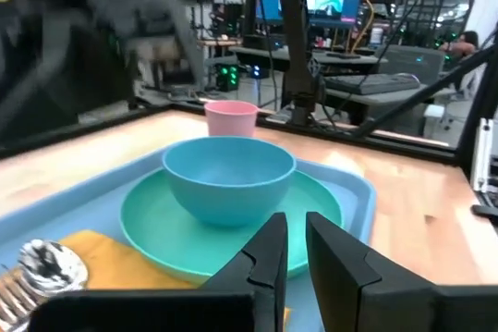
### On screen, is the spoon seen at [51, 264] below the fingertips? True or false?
True.

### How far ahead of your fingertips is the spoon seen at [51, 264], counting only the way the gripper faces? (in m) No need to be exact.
Approx. 0.12 m.

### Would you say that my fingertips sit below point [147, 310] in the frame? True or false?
False.

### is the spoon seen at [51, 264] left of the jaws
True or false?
True.

